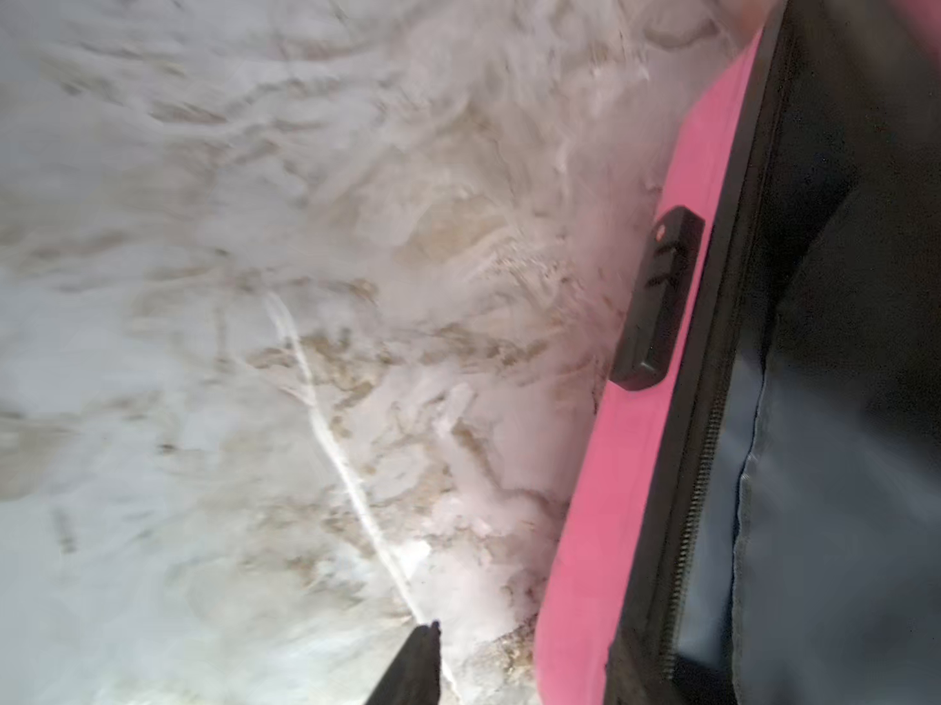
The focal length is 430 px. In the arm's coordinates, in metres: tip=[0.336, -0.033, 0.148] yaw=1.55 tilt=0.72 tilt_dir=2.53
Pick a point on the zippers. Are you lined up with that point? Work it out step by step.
Zippers: at (694, 504)
Going straight down, the gripper lands at: (408, 536)
Gap right in the picture ≈ 0.068 m
Gap up in the picture ≈ 0.022 m
Picture right, in the arm's axes = (cos(yaw), sin(yaw)) = (cos(1.55), sin(1.55)) = (0.021, 1.000)
Picture up, in the arm's axes = (-sin(yaw), cos(yaw)) = (-1.000, 0.021)
Move = gap right * picture right + gap up * picture up = 0.068 * (0.021, 1.000) + 0.022 * (-1.000, 0.021) = (-0.021, 0.068) m
Goal = tip + move = (0.336, -0.033) + (-0.021, 0.068) = (0.315, 0.035) m
Distance to move = sqrt((-0.021)^2 + 0.068^2) = 0.071 m
Lined up (within 0.02 m)? 0.071 >= 0.02, so no
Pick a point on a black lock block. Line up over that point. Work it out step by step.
Black lock block: at (657, 300)
Going straight down, the gripper lands at: (408, 536)
Gap right in the picture ≈ 0.080 m
Gap up in the picture ≈ 0.097 m
Picture right, in the arm's axes = (cos(yaw), sin(yaw)) = (cos(1.55), sin(1.55)) = (0.021, 1.000)
Picture up, in the arm's axes = (-sin(yaw), cos(yaw)) = (-1.000, 0.021)
Move = gap right * picture right + gap up * picture up = 0.080 * (0.021, 1.000) + 0.097 * (-1.000, 0.021) = (-0.095, 0.082) m
Goal = tip + move = (0.336, -0.033) + (-0.095, 0.082) = (0.241, 0.049) m
Distance to move = sqrt((-0.095)^2 + 0.082^2) = 0.125 m
Lined up to begin with (within 0.02 m)? 0.125 >= 0.02, so no
